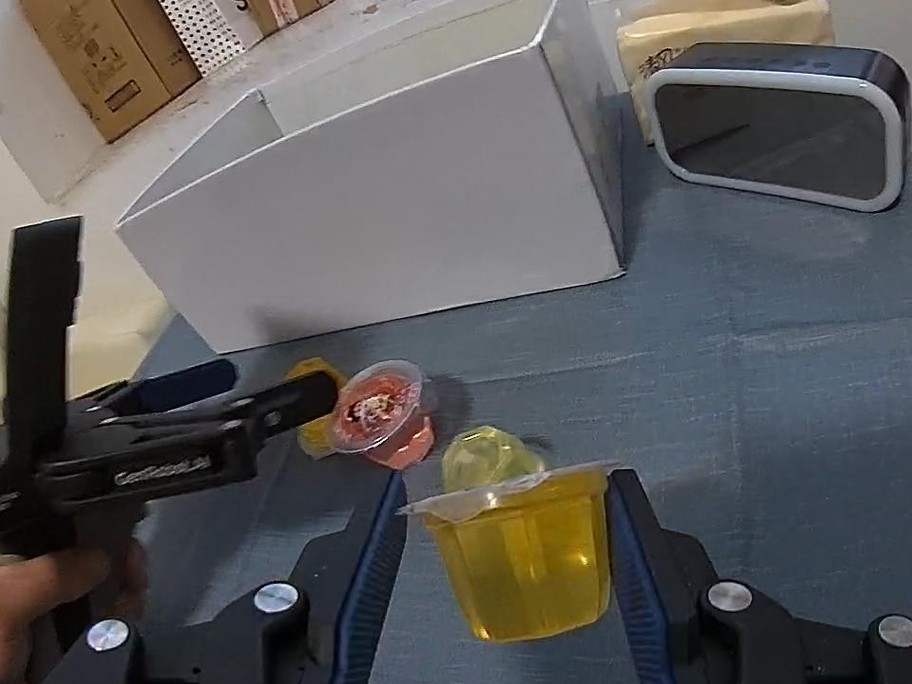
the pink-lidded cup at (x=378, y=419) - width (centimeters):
4.2
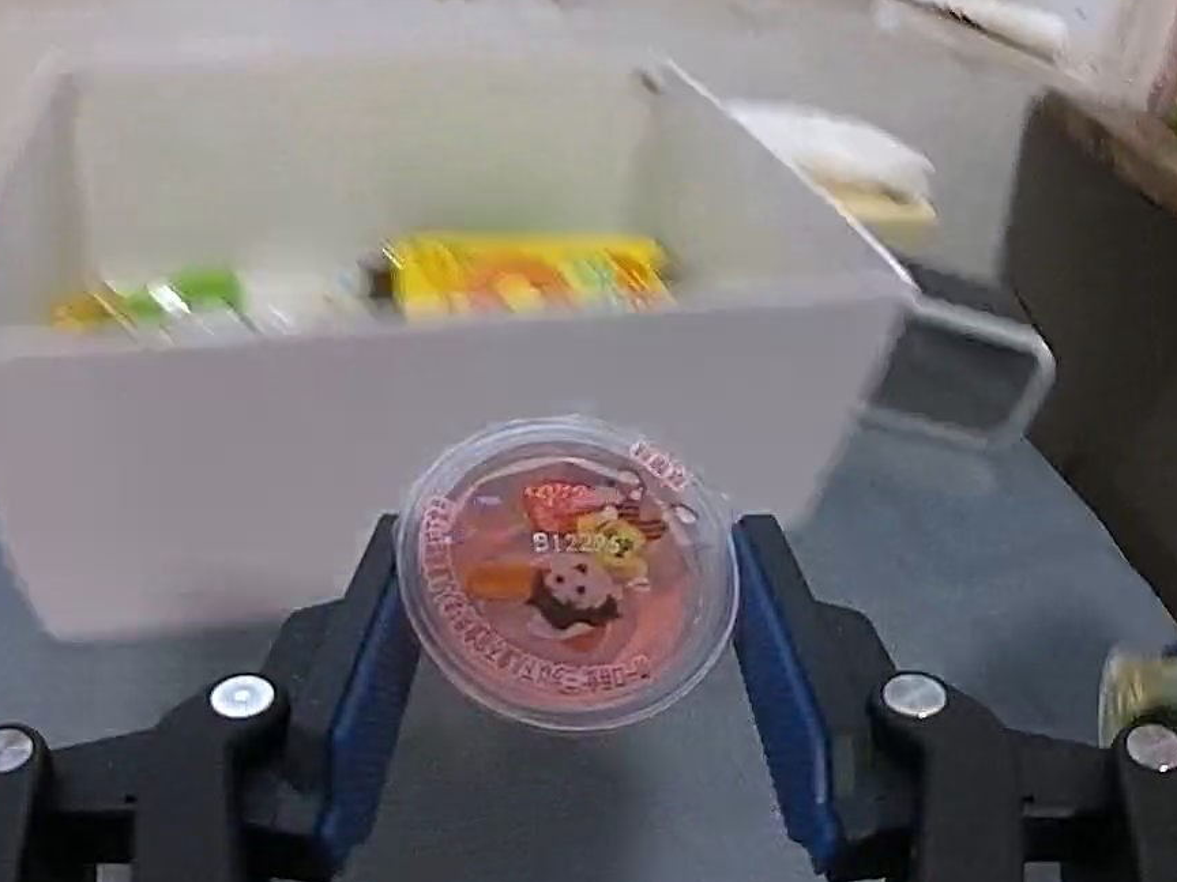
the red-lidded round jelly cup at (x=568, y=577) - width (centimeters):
4.7
